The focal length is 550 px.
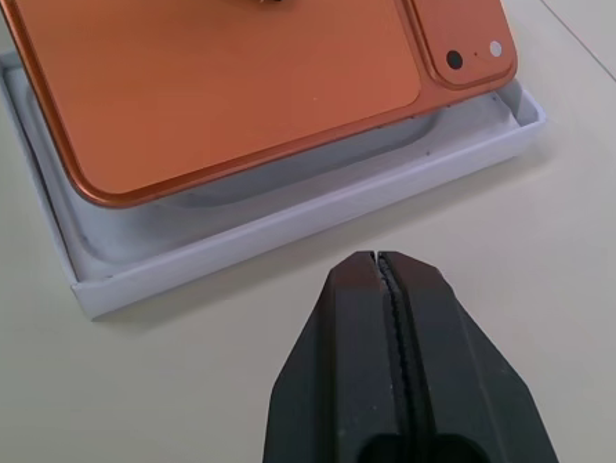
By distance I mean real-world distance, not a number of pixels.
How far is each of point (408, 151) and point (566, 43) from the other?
0.132 metres

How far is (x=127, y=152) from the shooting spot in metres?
0.148

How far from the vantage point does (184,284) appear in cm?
18.0

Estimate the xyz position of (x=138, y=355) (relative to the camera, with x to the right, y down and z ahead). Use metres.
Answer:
(-0.051, 0.038, 0.167)

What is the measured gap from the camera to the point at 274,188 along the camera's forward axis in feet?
0.649

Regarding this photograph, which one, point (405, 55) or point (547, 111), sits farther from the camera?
point (547, 111)

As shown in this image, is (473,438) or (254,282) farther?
(254,282)

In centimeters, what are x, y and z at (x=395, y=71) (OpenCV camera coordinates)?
(2.9, -5.3, 17.8)

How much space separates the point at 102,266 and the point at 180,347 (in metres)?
0.038

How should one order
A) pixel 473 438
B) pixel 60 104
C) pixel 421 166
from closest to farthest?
pixel 473 438 → pixel 60 104 → pixel 421 166

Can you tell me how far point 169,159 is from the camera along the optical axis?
0.151 metres

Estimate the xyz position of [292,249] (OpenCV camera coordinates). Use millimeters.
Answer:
(-5, 6, 191)

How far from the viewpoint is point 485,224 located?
0.686 ft

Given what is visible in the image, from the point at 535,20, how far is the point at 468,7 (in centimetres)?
11.5

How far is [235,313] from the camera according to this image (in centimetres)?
17.7

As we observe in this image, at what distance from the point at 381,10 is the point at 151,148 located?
89 millimetres

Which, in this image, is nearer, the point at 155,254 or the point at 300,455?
the point at 300,455

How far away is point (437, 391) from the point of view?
0.206 ft

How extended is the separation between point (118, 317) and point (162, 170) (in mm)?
52

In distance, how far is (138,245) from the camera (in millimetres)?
184

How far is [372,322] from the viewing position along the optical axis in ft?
0.237

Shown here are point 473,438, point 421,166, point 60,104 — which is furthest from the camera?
point 421,166

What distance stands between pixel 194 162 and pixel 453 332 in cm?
10.1
